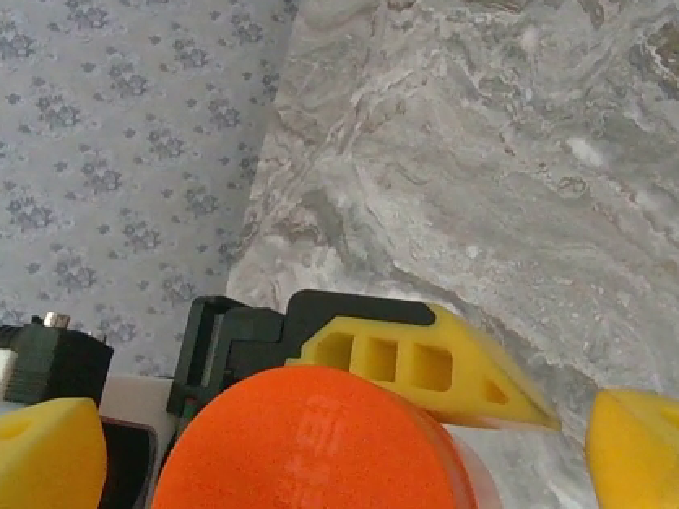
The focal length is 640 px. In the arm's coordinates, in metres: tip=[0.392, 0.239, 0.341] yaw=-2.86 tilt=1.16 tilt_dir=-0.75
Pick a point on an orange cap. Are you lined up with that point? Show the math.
Orange cap: pixel (309, 472)
Where the gripper would land, going straight down: (345, 424)
Error right in the image ~ -0.001 m
Error up in the image ~ -0.007 m
Image right, in the arm's axes = (cos(yaw), sin(yaw)) = (cos(-2.86), sin(-2.86)) = (-0.961, -0.278)
Image up, in the arm's axes = (-sin(yaw), cos(yaw)) = (0.278, -0.961)
Move = error right * image right + error up * image up = -0.001 * (-0.961, -0.278) + (-0.007) * (0.278, -0.961) = (-0.001, 0.007) m
Goal = tip + move = (0.392, 0.239) + (-0.001, 0.007) = (0.391, 0.246) m
Distance to move = sqrt((-0.001)**2 + 0.007**2) = 0.007 m
Lined up (within 0.02 m)? 0.007 < 0.02, so yes
